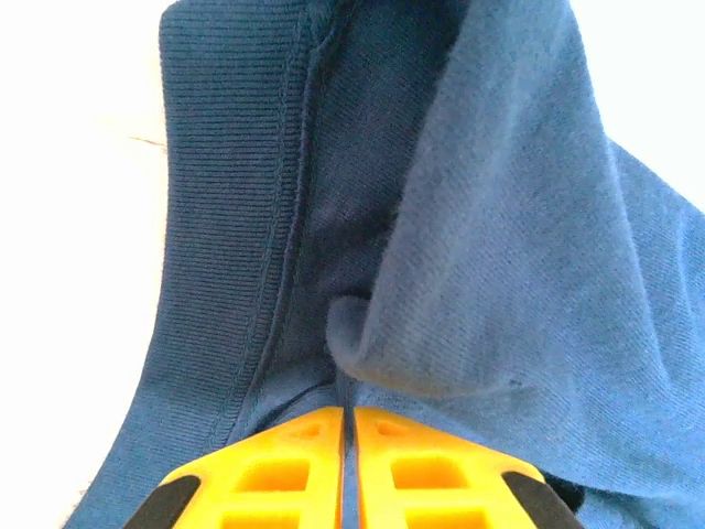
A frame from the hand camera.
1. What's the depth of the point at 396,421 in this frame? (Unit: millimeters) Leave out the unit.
81
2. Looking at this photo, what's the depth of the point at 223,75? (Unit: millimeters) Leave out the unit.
72
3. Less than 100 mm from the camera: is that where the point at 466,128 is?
Yes
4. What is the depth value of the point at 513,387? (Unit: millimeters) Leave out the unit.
84
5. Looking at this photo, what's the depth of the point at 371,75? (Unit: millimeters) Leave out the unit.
80
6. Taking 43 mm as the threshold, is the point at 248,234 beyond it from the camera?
Yes
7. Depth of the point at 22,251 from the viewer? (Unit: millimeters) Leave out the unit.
78
